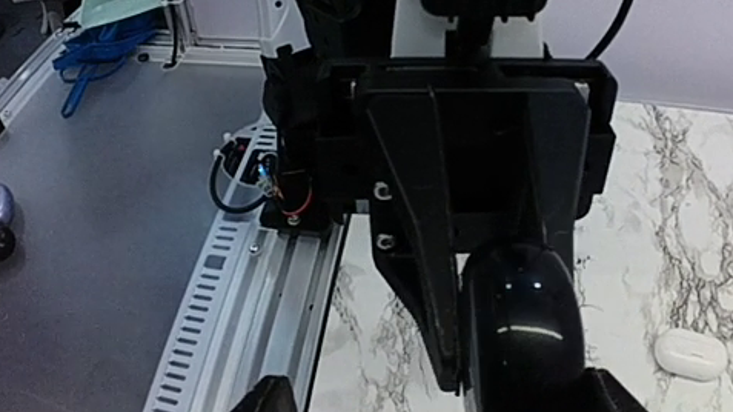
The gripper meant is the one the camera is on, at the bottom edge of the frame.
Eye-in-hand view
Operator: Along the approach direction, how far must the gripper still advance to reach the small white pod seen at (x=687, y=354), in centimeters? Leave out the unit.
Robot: 19.6
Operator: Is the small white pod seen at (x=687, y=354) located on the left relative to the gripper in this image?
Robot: no
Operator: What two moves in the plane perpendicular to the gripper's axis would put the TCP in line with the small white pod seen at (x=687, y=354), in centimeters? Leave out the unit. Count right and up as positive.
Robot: 21.1, -23.9
